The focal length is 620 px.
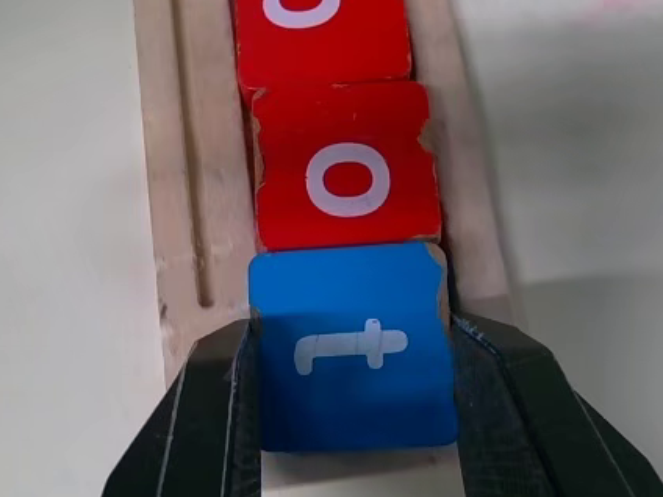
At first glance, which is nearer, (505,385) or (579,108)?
(505,385)

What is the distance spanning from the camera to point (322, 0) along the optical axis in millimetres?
122

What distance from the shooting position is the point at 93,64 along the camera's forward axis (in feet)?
0.428

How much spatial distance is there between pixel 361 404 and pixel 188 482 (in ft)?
0.122

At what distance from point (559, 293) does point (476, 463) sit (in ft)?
0.151

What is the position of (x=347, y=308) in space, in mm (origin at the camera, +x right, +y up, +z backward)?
(2, -9, -96)

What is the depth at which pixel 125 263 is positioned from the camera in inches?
4.71

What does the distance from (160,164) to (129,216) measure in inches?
0.47

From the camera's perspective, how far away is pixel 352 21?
121mm

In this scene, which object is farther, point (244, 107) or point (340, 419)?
point (244, 107)

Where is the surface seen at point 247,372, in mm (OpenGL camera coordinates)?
(-12, -17, -85)

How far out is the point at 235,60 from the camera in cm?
12.5

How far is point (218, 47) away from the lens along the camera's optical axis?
12.6cm

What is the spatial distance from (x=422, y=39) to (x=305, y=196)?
44mm

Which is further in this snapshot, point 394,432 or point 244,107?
point 244,107

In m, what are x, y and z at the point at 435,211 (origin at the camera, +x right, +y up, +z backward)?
(0.018, 0.006, -0.109)

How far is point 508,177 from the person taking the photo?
124 mm

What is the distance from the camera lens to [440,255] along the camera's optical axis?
0.101 meters

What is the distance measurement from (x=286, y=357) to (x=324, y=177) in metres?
0.034

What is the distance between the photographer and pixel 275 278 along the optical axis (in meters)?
0.098
